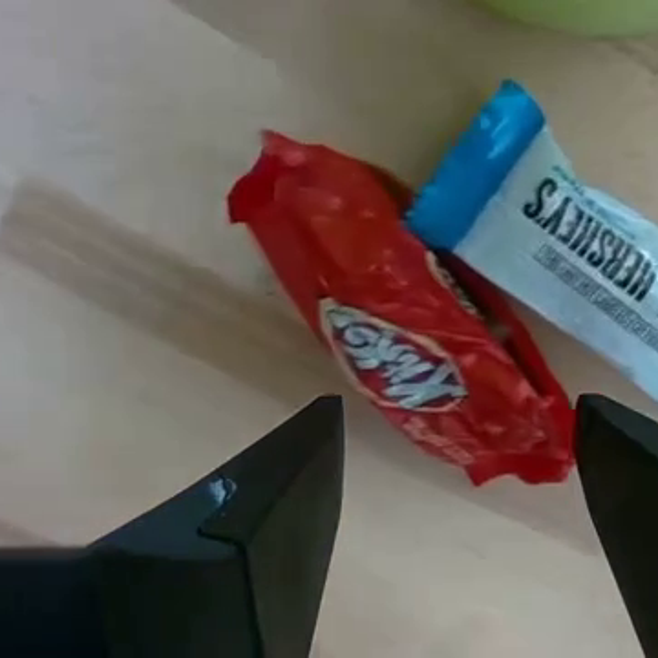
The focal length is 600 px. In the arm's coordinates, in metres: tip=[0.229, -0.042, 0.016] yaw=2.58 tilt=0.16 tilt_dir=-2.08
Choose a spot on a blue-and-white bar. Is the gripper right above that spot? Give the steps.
Blue-and-white bar: pixel (615, 258)
Going straight down, the gripper lands at: (472, 410)
Offset right in the picture ≈ 0.029 m
Offset up in the picture ≈ 0.029 m
Picture right, in the arm's axes = (cos(yaw), sin(yaw)) = (cos(2.58), sin(2.58)) = (-0.846, 0.533)
Picture up, in the arm's axes = (-sin(yaw), cos(yaw)) = (-0.533, -0.846)
Move = offset right * picture right + offset up * picture up = 0.029 * (-0.846, 0.533) + 0.029 * (-0.533, -0.846) = (-0.040, -0.009) m
Target = tip + move = (0.229, -0.042) + (-0.040, -0.009) = (0.189, -0.051) m
Length of the move = sqrt((-0.040)^2 + (-0.009)^2) = 0.041 m
Lined up (within 0.02 m)? 0.041 >= 0.02, so no
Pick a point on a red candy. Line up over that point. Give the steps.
Red candy: pixel (413, 357)
Going straight down, the gripper lands at: (472, 410)
Offset right in the picture ≈ -0.011 m
Offset up in the picture ≈ 0.011 m
Picture right, in the arm's axes = (cos(yaw), sin(yaw)) = (cos(2.58), sin(2.58)) = (-0.846, 0.533)
Picture up, in the arm's axes = (-sin(yaw), cos(yaw)) = (-0.533, -0.846)
Move = offset right * picture right + offset up * picture up = -0.011 * (-0.846, 0.533) + 0.011 * (-0.533, -0.846) = (0.003, -0.015) m
Target = tip + move = (0.229, -0.042) + (0.003, -0.015) = (0.232, -0.057) m
Length of the move = sqrt(0.003^2 + (-0.015)^2) = 0.015 m
Lined up before the move (within 0.02 m)? 0.015 < 0.02, so yes
